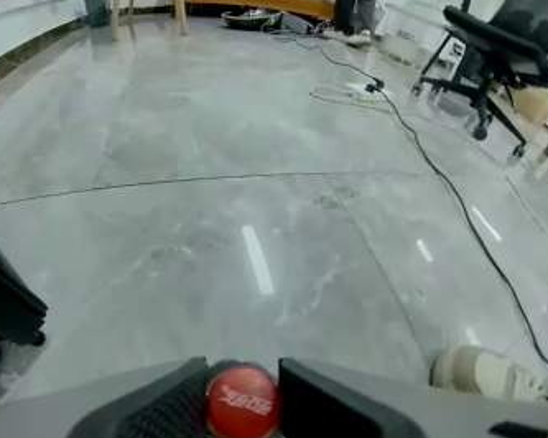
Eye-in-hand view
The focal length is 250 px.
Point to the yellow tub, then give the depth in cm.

I'd need a view that shows the yellow tub, and this one doesn't.

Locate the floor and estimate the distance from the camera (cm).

(213, 229), 34.7 centimeters

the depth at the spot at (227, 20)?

156.6 centimeters.

